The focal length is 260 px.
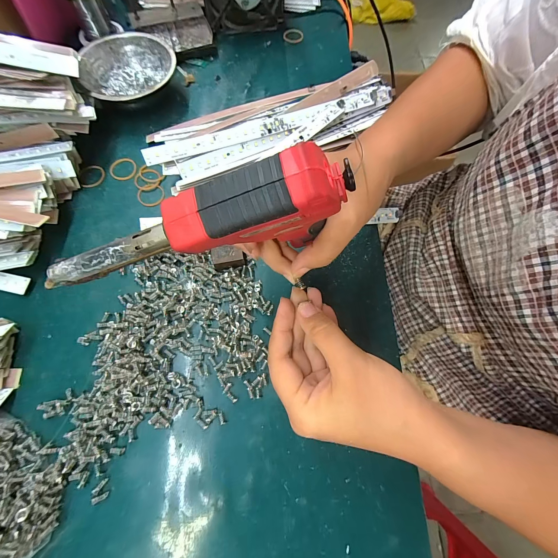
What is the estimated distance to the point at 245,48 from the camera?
42.5 centimetres

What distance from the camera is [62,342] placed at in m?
0.26

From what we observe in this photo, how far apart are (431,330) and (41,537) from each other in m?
0.40

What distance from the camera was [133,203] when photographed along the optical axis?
314 mm

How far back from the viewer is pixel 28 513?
0.20 meters

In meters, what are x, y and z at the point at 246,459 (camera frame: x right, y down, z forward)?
(-0.028, 0.155, 0.227)

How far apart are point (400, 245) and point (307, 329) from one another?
0.714 feet

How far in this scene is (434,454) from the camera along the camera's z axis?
159 millimetres

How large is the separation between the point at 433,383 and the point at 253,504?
0.23m

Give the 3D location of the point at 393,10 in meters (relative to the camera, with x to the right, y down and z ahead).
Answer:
(0.663, -1.549, 1.524)

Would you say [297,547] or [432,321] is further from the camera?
[432,321]

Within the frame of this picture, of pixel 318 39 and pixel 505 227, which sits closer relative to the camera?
pixel 505 227

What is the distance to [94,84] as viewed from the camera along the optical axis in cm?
36.1

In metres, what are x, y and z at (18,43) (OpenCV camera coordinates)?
(-0.278, -0.252, 0.282)

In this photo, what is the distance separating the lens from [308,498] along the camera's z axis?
219mm

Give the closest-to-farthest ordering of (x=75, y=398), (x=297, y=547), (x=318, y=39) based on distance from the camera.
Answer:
(x=297, y=547) → (x=75, y=398) → (x=318, y=39)

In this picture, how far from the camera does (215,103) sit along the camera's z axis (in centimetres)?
37.6

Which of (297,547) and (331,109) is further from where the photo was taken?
(331,109)

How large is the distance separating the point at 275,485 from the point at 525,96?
387mm

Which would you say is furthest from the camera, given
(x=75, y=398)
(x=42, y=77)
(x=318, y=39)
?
(x=318, y=39)

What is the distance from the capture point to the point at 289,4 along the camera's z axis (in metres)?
0.45

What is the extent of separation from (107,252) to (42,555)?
24.4 centimetres

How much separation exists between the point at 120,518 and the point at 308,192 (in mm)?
284
